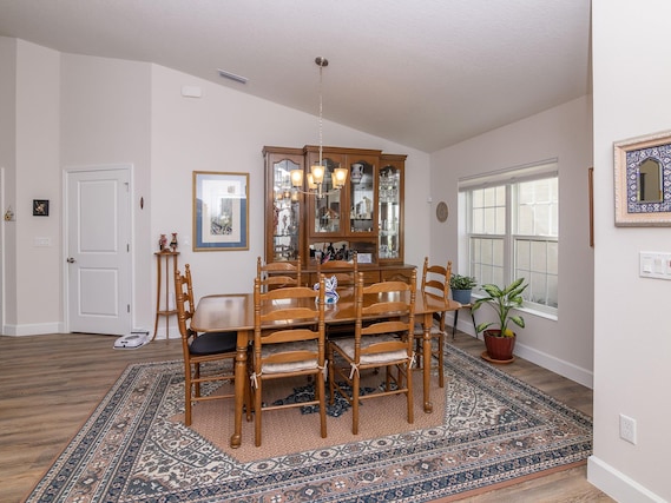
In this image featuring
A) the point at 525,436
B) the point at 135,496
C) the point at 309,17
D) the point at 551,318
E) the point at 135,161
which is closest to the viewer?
the point at 135,496

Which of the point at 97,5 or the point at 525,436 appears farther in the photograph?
the point at 97,5

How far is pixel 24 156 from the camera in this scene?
4.53m

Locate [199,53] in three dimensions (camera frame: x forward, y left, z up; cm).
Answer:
(394, 145, 211)

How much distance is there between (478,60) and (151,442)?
3.56 meters

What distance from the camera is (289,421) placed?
2596 mm

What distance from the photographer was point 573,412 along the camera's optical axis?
2.66 m

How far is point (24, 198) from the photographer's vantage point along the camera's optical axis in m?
4.57

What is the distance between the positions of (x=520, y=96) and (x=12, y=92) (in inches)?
225

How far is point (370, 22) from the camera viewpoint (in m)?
2.71

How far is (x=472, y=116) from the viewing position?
153 inches

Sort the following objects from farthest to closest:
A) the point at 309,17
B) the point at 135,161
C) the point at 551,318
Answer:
the point at 135,161, the point at 551,318, the point at 309,17

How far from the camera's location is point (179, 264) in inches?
181

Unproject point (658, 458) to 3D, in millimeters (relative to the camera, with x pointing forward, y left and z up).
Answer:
(1690, -1457, -936)

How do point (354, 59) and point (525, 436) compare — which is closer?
point (525, 436)

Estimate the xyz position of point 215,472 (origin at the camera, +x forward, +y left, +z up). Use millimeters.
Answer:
(2037, 664, -1223)

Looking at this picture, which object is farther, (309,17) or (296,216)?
(296,216)

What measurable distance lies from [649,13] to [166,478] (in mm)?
3260

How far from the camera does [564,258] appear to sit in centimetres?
338

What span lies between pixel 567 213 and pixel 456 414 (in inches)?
79.9

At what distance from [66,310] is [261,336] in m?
3.84

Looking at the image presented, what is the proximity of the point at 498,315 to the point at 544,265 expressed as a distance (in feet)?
2.46

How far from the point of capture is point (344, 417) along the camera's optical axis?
264cm
